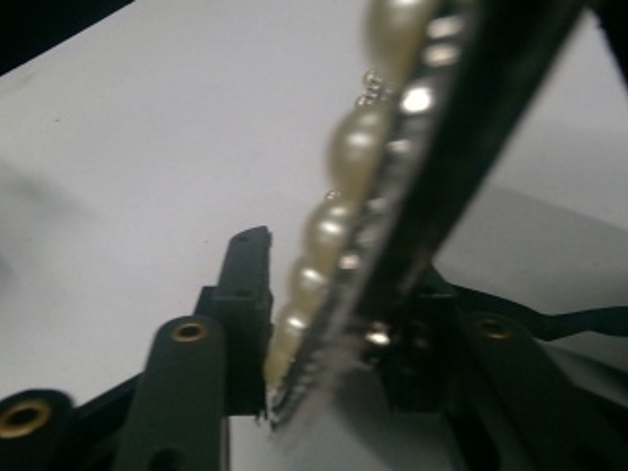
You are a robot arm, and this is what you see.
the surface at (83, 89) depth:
31.2 cm.
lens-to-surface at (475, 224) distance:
16.0 cm.
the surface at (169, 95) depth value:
27.5 cm.
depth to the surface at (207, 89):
27.1 cm.
